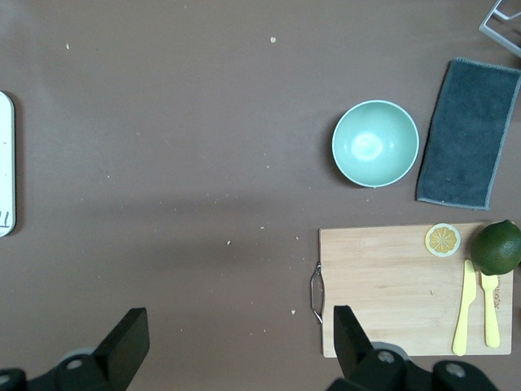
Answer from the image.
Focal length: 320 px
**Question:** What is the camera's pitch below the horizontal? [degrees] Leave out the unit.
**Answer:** 84

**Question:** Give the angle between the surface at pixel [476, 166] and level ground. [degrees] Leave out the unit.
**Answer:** 1

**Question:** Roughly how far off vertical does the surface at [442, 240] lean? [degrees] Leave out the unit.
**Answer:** 89

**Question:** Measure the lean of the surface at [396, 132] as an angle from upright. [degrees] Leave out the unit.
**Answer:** 44

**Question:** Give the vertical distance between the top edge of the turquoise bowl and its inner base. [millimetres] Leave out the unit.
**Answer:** 41

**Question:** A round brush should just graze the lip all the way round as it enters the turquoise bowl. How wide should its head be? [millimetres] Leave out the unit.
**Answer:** 123

